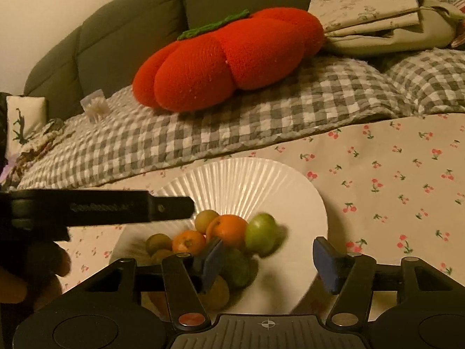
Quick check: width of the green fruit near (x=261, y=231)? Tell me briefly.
28mm wide.

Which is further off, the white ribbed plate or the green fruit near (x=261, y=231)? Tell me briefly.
I'd go with the white ribbed plate.

